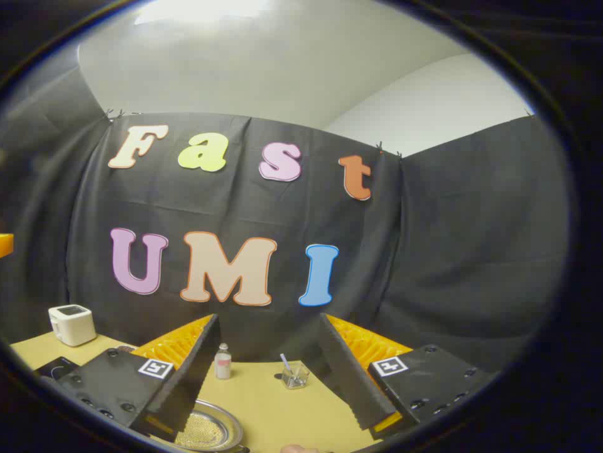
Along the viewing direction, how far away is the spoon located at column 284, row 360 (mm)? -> 578
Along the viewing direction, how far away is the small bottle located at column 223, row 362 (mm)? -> 506
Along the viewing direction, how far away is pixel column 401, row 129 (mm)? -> 1228
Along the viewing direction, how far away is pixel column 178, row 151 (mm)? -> 761
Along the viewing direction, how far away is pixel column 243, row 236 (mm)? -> 773
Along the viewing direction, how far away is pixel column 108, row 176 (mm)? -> 606
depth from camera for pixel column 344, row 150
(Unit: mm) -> 1069
